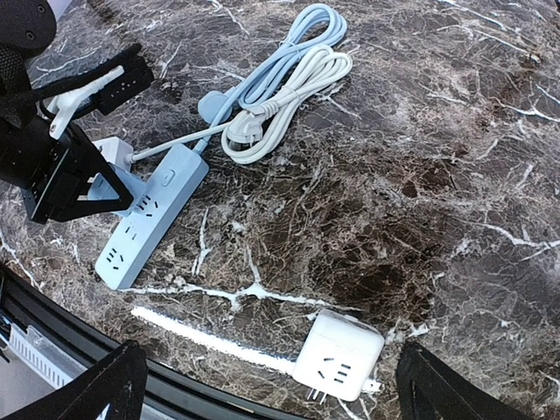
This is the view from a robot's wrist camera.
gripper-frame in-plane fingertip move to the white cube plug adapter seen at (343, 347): right by 5.2 cm and down by 9.1 cm
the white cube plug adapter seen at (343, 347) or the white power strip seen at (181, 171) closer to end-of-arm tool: the white cube plug adapter
